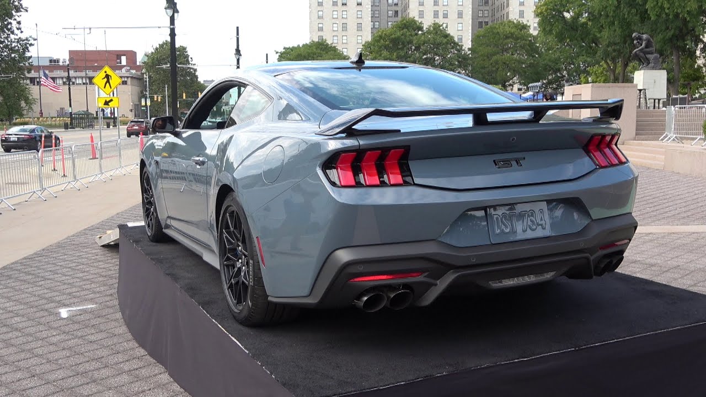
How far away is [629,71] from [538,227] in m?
74.9

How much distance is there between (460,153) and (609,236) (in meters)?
0.83

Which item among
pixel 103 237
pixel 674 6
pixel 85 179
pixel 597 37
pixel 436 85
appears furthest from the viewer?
pixel 597 37

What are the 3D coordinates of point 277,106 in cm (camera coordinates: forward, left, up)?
(372, 40, 49)

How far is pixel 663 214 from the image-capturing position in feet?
34.2

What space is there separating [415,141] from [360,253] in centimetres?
51

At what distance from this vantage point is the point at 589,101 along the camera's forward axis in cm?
335

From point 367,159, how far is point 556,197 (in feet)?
2.84

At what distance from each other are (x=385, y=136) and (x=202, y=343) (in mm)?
1518

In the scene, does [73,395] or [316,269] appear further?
[73,395]

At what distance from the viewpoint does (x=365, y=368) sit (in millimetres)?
2797

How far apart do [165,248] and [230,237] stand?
6.18 feet

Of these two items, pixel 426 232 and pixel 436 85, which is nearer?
pixel 426 232

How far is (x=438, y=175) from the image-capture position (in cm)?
290

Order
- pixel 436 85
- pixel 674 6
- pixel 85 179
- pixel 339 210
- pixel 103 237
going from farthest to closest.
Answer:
pixel 674 6, pixel 85 179, pixel 103 237, pixel 436 85, pixel 339 210

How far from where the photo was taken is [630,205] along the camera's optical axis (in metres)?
3.39

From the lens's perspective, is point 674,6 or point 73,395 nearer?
point 73,395

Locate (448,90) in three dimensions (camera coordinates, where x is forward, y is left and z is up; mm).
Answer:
(4035, -548, 617)

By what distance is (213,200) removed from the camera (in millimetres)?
3900

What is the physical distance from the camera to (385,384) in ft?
8.55

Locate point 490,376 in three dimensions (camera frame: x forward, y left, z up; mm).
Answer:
(2738, -532, -691)

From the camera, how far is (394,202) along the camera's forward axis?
9.13 feet

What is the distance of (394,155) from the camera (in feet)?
9.39
